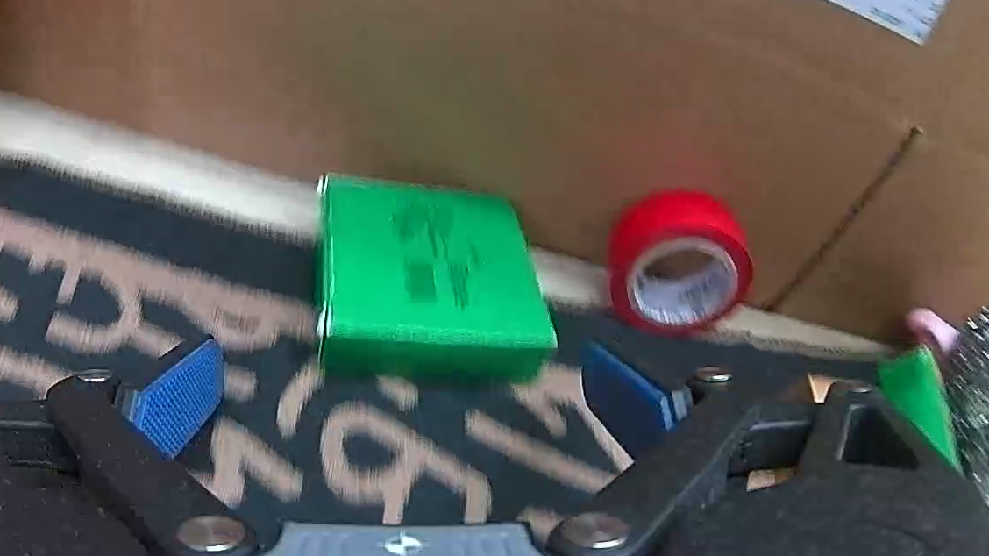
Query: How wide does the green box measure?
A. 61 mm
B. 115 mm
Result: A
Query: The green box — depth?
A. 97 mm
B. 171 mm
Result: B
